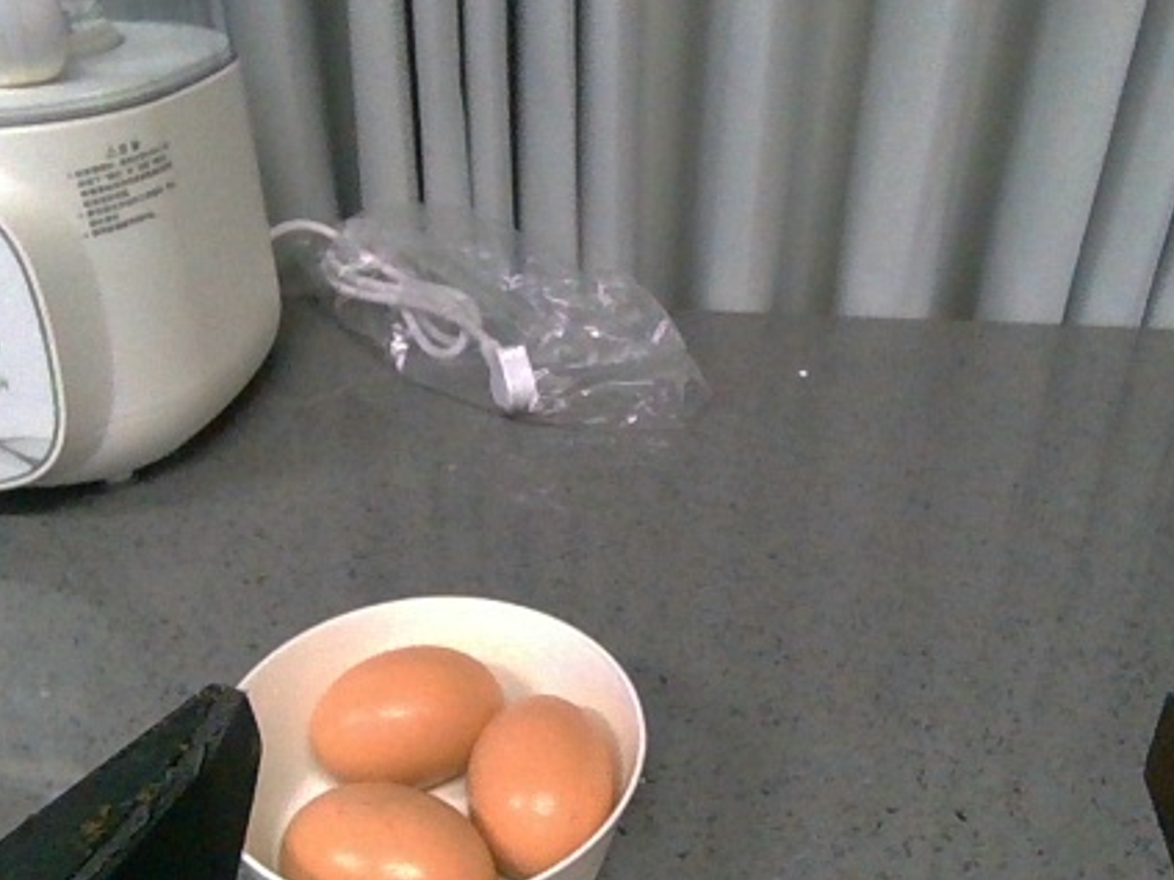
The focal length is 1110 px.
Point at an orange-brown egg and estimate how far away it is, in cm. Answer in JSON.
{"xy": [405, 712], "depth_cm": 32.1}
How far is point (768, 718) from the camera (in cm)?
37.6
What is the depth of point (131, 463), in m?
0.481
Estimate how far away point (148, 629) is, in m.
0.413
